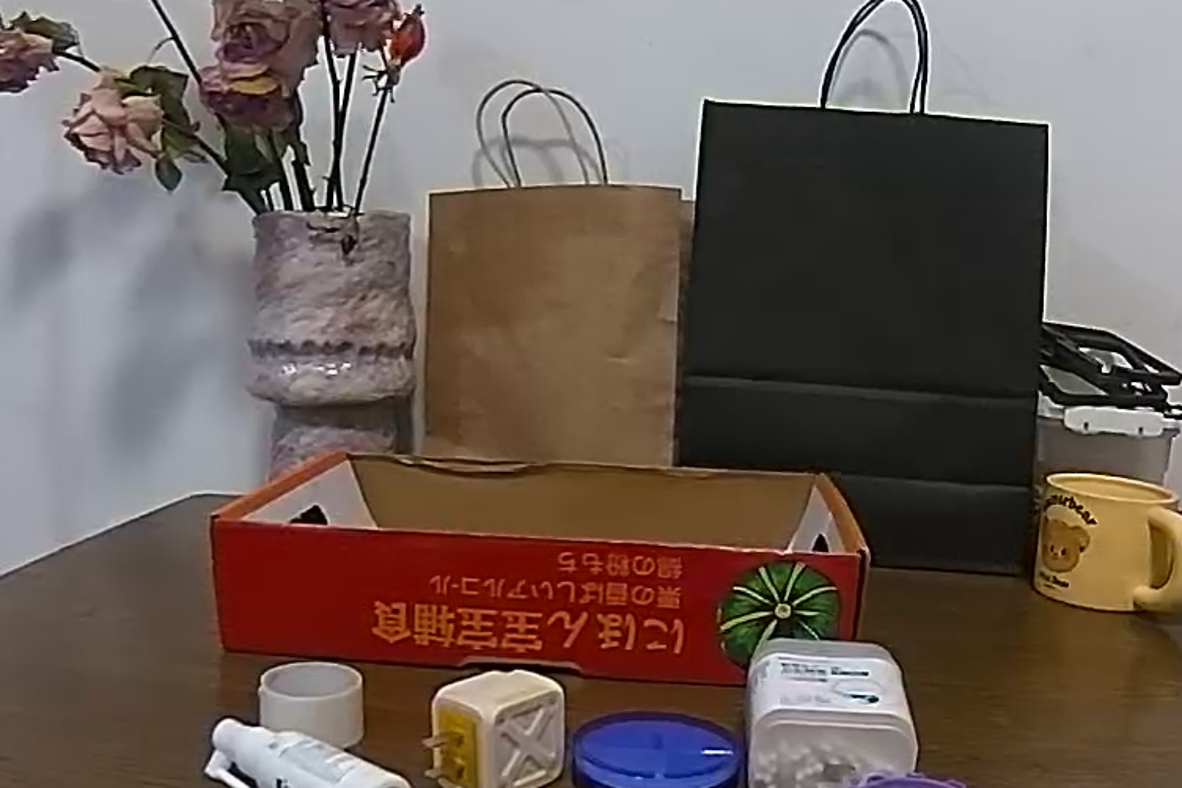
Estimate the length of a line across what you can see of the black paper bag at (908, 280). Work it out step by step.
Physical size ≈ 25.4 cm
Endpoints: (687, 269), (1041, 287)
Size in the image = √((1041 - 687)² + (287 - 269)²) = 354 px
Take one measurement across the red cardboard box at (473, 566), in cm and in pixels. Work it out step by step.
Physical size ≈ 32.5 cm
Endpoints: (213, 555), (861, 583)
Size in the image = √((861 - 213)² + (583 - 555)²) = 649 px
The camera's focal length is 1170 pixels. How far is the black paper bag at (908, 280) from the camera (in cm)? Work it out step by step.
Depth = focal length · physical size / size in the image = 1170 · 25.4 / 354 = 83.9 cm
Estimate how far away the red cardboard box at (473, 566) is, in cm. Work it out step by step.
Depth = focal length · physical size / size in the image = 1170 · 32.5 / 649 = 58.6 cm
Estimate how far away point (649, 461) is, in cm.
87.8
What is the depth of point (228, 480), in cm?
102.2
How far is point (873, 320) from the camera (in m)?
0.800
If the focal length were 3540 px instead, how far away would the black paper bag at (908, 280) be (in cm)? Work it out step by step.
Depth = focal length · physical size / size in the image = 3540 · 25.4 / 354 = 254.0 cm
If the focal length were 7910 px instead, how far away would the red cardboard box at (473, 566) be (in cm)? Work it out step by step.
Depth = focal length · physical size / size in the image = 7910 · 32.5 / 649 = 396.1 cm
